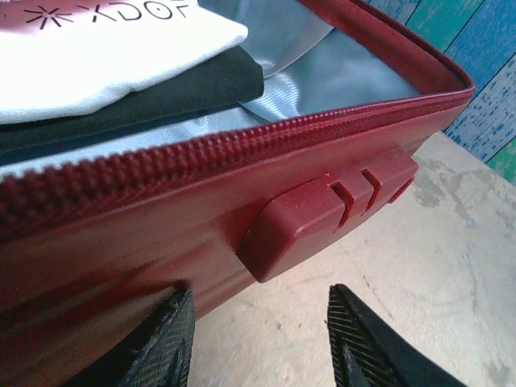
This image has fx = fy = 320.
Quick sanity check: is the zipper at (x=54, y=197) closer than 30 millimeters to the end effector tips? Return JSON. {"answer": false}
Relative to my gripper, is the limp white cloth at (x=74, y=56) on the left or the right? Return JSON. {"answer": "left"}
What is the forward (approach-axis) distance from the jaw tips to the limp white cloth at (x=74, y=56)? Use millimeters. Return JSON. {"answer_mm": 55}
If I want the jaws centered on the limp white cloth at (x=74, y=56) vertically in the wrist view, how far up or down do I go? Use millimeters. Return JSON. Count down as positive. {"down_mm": -66}
